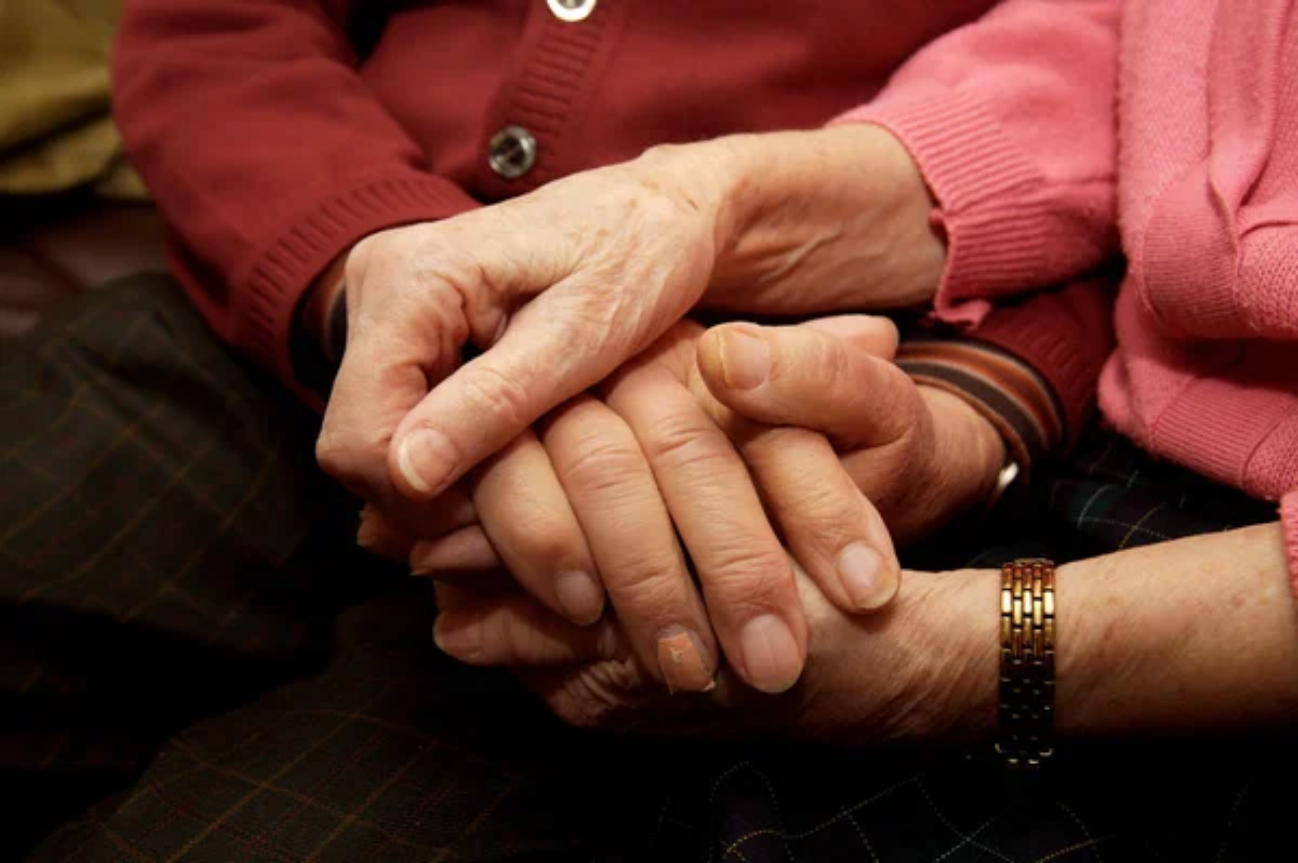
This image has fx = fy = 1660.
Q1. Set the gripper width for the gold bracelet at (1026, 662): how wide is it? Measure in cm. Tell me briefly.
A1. I'd estimate 1.5 cm.

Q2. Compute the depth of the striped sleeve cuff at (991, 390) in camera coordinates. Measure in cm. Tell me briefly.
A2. Maybe 56.0 cm.

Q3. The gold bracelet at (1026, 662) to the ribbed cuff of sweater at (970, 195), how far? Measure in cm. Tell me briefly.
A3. Estimated: 16.9 cm.

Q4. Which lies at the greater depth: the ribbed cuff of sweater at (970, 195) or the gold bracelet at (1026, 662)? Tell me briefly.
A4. That would be the ribbed cuff of sweater.

